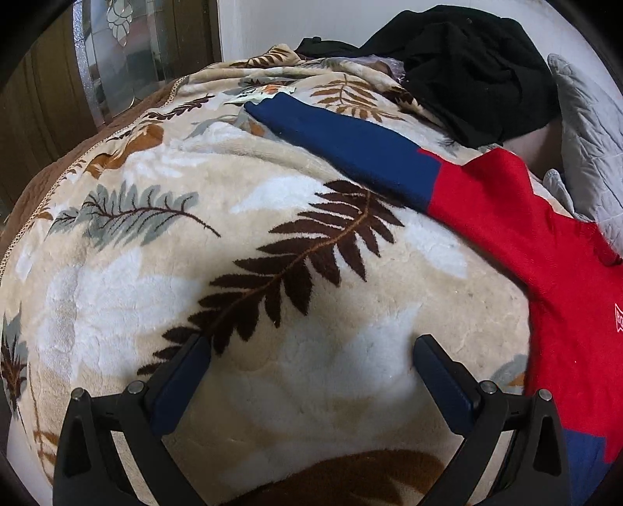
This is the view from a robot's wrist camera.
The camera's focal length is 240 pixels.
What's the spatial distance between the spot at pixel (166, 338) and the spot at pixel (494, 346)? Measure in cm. roughly 17.8 cm
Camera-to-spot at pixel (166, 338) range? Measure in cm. roughly 10.0 cm
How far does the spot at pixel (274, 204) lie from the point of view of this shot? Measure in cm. roughly 15.1 cm
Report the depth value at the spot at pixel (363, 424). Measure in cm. roughly 8.4 cm
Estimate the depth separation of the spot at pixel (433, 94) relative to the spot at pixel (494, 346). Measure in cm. roughly 17.0 cm
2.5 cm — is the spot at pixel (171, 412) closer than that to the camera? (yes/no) no
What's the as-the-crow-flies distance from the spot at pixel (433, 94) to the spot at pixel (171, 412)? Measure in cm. roughly 46.3 cm
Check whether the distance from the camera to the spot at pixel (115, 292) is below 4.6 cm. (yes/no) no
